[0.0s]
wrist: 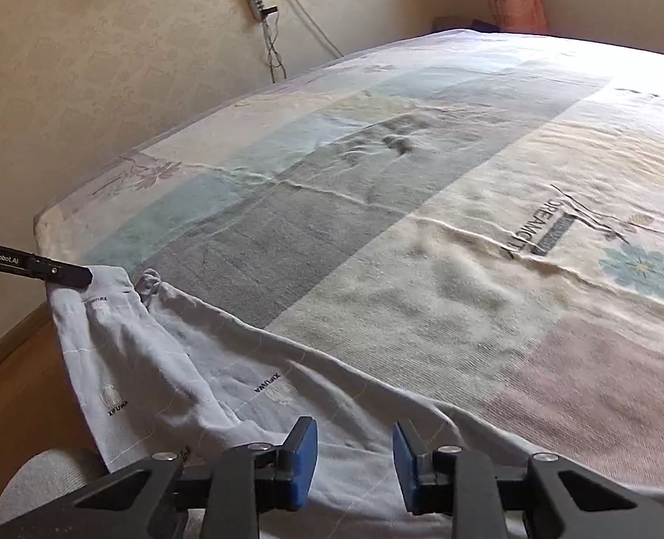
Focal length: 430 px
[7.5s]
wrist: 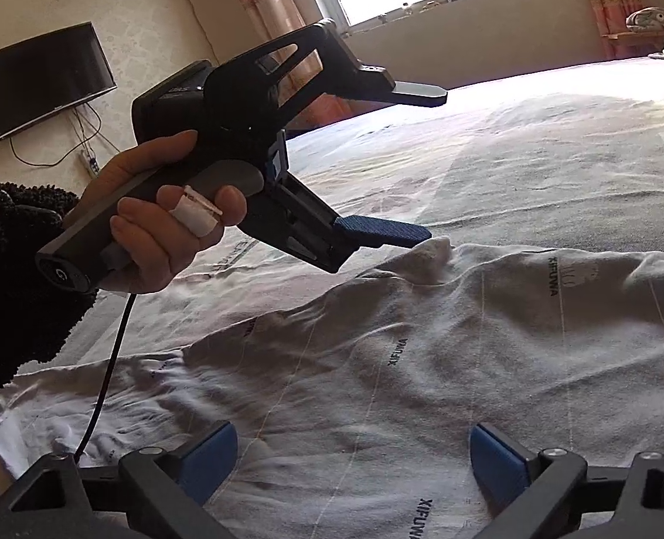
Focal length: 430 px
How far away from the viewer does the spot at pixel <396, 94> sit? 195 millimeters
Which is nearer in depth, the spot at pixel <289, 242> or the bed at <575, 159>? The spot at pixel <289, 242>
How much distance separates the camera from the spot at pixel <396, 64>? 2455 millimeters
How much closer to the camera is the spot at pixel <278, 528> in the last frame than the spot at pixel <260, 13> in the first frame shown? 1499 millimeters
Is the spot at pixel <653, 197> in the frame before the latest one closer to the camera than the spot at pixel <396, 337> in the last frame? No
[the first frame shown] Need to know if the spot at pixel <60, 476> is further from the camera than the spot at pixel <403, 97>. No
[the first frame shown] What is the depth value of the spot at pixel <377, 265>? 350 millimeters
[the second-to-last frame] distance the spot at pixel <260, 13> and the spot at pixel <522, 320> 1845 millimeters
